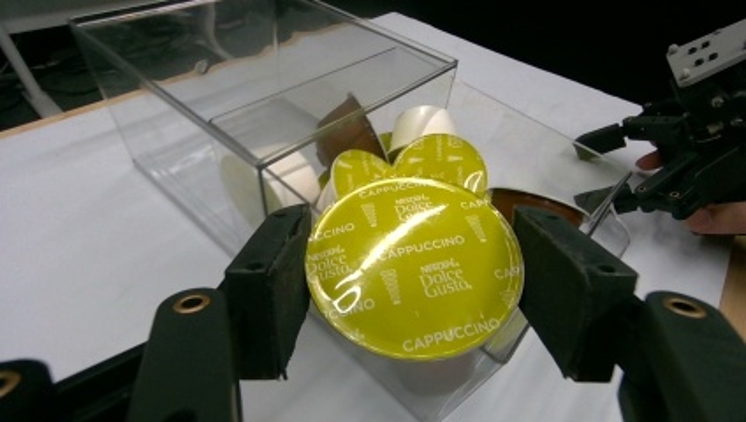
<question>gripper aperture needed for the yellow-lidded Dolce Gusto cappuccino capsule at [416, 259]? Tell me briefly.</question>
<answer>That'd be about 5.0 cm.</answer>
